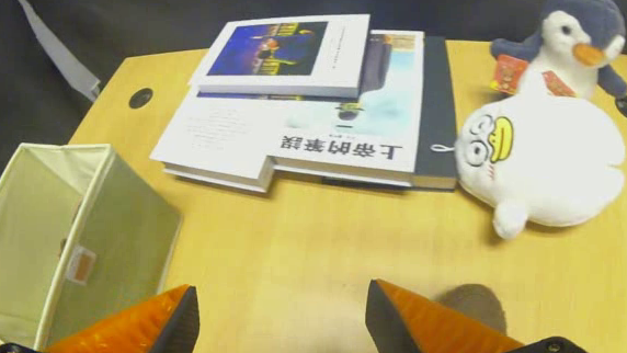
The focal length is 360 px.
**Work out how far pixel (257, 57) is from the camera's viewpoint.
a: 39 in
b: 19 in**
b: 19 in

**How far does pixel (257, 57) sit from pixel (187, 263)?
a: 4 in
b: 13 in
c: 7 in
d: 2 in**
b: 13 in

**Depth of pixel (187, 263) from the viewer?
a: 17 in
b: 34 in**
a: 17 in

